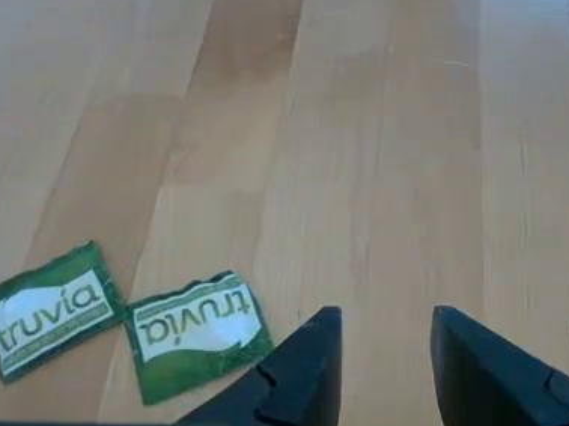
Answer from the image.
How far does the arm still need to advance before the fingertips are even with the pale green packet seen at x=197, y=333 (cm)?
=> 6.5 centimeters
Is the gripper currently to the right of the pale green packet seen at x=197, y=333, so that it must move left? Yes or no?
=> yes
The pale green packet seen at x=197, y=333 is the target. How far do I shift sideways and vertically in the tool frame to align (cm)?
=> 5.9 centimeters to the left, then 3.8 centimeters down
